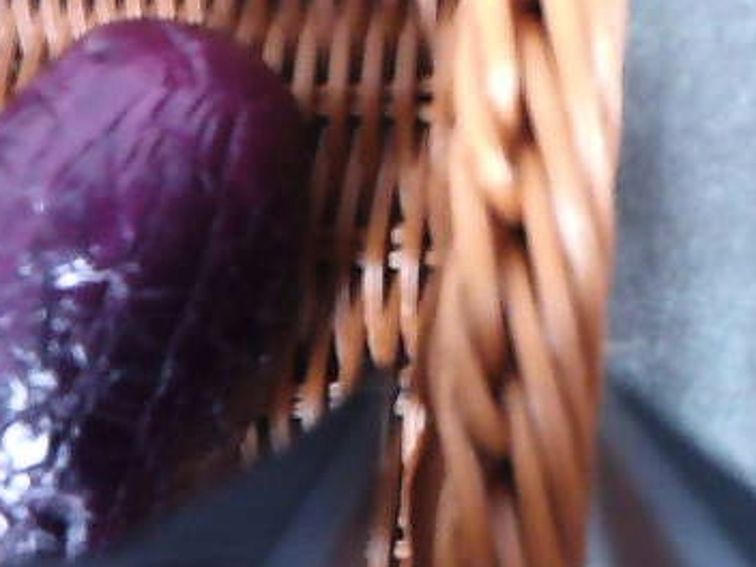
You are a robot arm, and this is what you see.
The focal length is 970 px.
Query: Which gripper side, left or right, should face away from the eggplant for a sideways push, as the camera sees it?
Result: right
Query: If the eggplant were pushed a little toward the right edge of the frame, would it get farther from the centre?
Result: no
